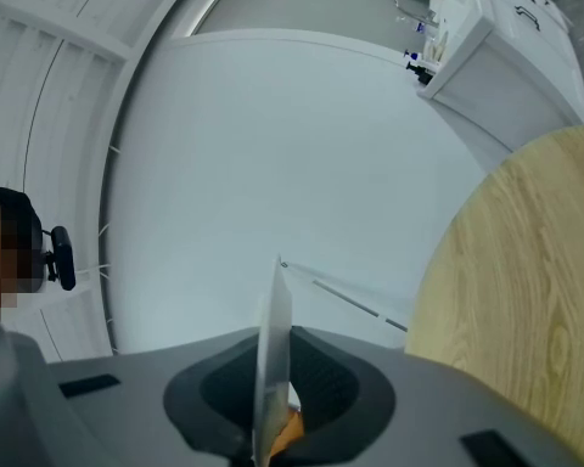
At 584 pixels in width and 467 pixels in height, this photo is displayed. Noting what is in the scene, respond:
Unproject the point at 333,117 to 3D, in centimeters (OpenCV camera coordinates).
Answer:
(19.1, -53.0, 75.3)

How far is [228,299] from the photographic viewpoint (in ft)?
3.274

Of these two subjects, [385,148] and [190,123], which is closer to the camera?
[385,148]

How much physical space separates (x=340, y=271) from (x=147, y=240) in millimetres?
1258

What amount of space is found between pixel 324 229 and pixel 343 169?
11.09 inches

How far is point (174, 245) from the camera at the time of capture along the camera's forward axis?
1031 millimetres

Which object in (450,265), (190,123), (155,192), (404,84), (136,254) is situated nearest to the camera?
(450,265)

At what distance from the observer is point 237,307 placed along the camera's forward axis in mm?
990

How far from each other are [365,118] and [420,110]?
10.80 inches

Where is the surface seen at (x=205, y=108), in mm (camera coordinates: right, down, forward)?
(-488, -709, 873)

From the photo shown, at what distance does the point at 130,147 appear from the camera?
1030 millimetres

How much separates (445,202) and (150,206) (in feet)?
5.514

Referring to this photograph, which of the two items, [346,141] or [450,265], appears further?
[346,141]

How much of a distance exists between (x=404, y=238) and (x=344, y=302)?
0.414m

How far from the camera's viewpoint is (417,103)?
0.659m

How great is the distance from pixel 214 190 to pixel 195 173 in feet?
0.555

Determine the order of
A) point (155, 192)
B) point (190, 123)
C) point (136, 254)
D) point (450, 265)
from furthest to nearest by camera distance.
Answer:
point (136, 254)
point (155, 192)
point (190, 123)
point (450, 265)

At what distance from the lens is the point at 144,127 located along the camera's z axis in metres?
0.982

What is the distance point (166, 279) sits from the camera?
1.093m

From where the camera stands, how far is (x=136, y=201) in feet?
3.499

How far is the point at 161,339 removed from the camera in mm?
1224

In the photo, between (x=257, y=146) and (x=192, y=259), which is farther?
(x=192, y=259)

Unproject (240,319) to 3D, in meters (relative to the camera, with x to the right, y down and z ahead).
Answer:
(-0.304, 0.505, 1.001)
